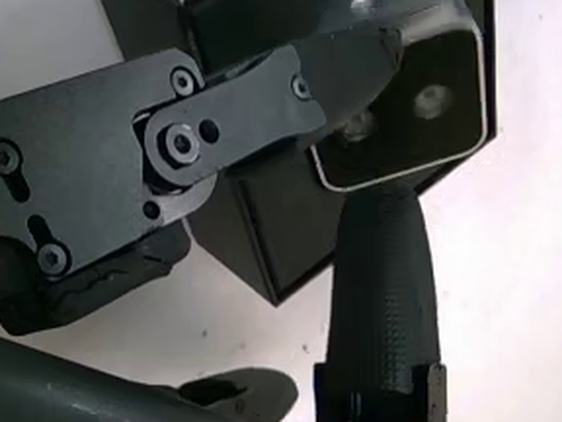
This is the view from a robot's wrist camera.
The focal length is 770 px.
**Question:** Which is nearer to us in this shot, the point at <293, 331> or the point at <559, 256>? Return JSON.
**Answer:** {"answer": "point at <293, 331>"}

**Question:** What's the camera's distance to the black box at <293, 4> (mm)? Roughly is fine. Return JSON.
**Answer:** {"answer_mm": 155}

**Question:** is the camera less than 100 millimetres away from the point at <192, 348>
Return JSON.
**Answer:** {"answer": false}

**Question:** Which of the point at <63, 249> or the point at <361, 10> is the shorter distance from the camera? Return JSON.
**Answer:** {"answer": "point at <63, 249>"}

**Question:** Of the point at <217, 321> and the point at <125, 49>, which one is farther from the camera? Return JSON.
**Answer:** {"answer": "point at <217, 321>"}

